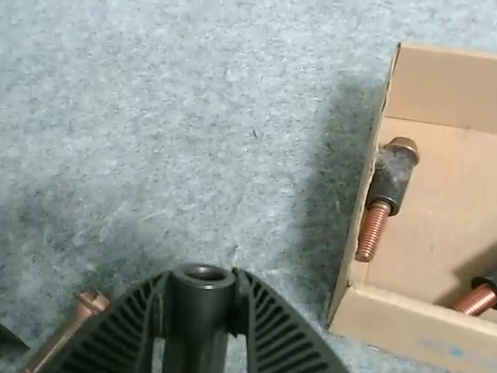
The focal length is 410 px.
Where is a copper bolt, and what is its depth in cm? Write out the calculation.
Pixel: (94, 302)
Opposite edges: (22, 371), (99, 293)
Size in pixels = sqrt((99 - 22)^2 + (371 - 293)^2) = 110 px
Actual size ≈ 4.8 cm
Depth = focal length * actual size / size in pixels = 410 * 4.8 / 110 = 17.9 cm
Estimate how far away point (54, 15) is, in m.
0.349
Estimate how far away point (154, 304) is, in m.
0.110
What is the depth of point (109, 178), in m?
0.244
